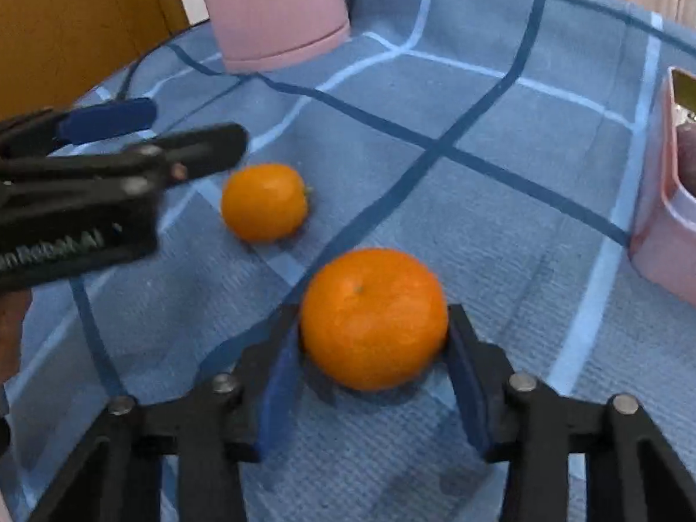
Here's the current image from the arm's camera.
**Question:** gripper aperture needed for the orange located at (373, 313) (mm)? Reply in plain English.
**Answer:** From the image, the width of the orange located at (373, 313) is estimated at 44 millimeters.

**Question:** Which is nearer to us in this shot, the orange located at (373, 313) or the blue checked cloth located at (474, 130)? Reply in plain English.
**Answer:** Between the orange located at (373, 313) and the blue checked cloth located at (474, 130), the one more in the foreground is the orange.

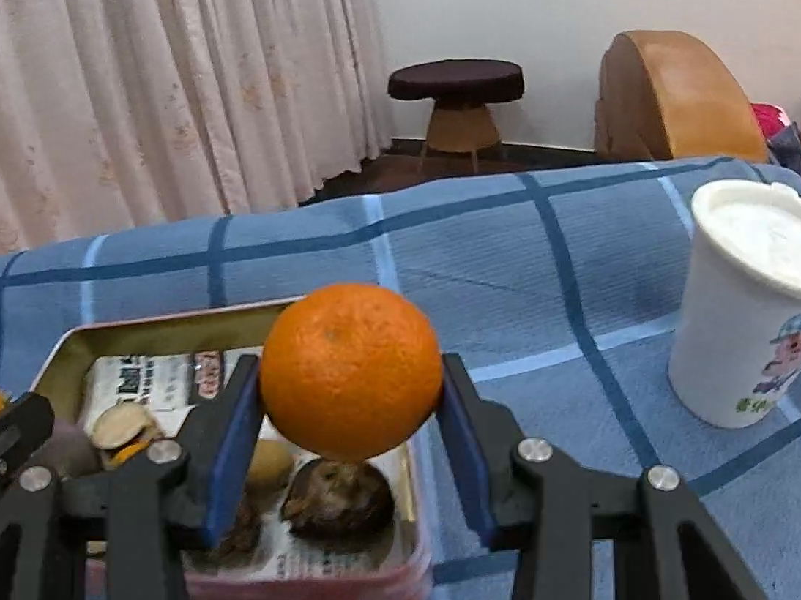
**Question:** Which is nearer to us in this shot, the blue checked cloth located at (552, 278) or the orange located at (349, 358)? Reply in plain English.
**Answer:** Between the blue checked cloth located at (552, 278) and the orange located at (349, 358), the one more in the foreground is the orange.

